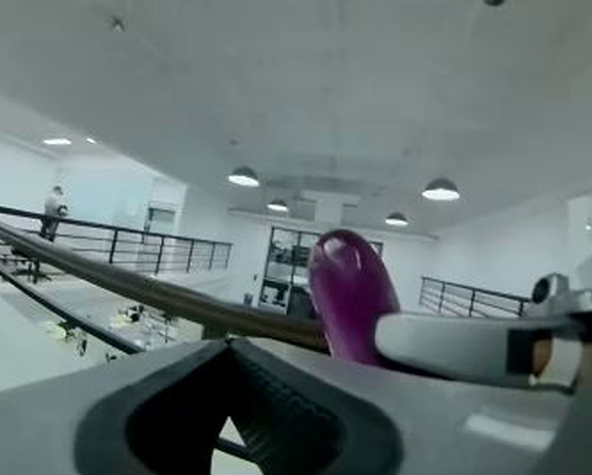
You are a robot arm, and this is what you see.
range to the point at (196, 32)	2.48 m
estimated 3D distance, the point at (383, 173) to the point at (328, 209)	1.70 m
depth to the point at (383, 173)	5.86 m
far object the point at (278, 116) vs the point at (329, 217)	the point at (329, 217)
the point at (329, 100) depth from viewpoint	3.80 m
